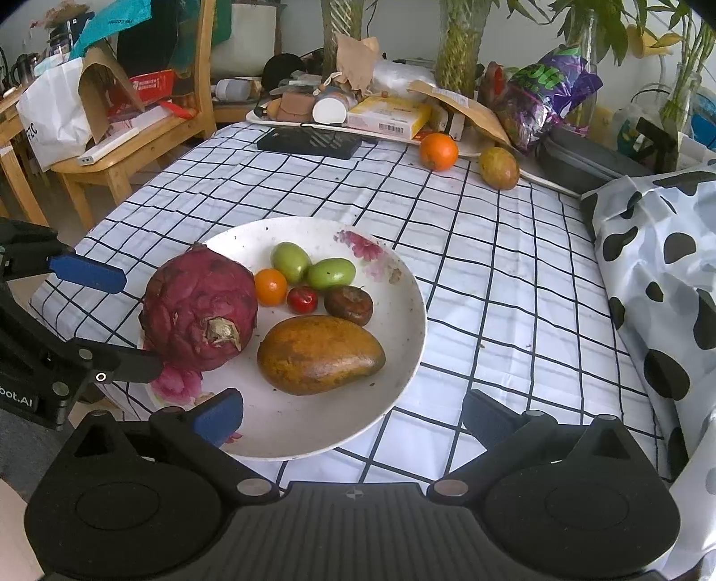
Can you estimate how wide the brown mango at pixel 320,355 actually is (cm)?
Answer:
4.7 cm
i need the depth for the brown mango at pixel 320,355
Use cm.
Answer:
18.9 cm
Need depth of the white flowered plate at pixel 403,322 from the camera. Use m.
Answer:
0.230 m
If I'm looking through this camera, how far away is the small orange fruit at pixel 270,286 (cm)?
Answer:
24.0 cm
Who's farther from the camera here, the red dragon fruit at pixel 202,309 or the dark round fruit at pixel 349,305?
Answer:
The dark round fruit
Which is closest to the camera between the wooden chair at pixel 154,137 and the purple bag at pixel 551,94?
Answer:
The purple bag
